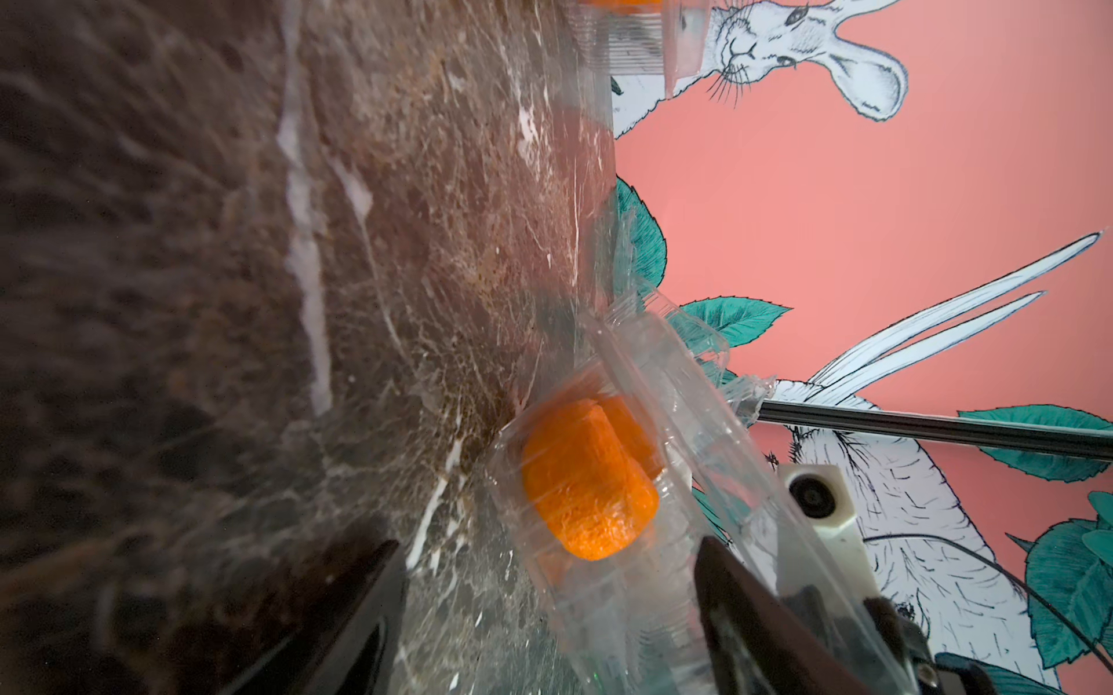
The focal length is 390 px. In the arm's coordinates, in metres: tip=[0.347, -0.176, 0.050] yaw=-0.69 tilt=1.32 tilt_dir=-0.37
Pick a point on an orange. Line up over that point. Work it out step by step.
Orange: at (589, 486)
Where the gripper would land: (412, 531)
Gap right in the picture: about 0.042 m
Gap up in the picture: about -0.004 m
Picture right, in the arm's axes = (cos(yaw), sin(yaw)) = (cos(-0.69), sin(-0.69)) = (0.771, -0.637)
Picture up, in the arm's axes = (-sin(yaw), cos(yaw)) = (0.637, 0.771)
Move = gap right * picture right + gap up * picture up = 0.042 * (0.771, -0.637) + (-0.004) * (0.637, 0.771) = (0.030, -0.030) m
Goal = tip + move = (0.347, -0.176) + (0.030, -0.030) = (0.377, -0.206) m
Length of the move = sqrt(0.030^2 + (-0.030)^2) = 0.042 m
Lined up before the move (within 0.02 m)? 0.042 >= 0.02, so no
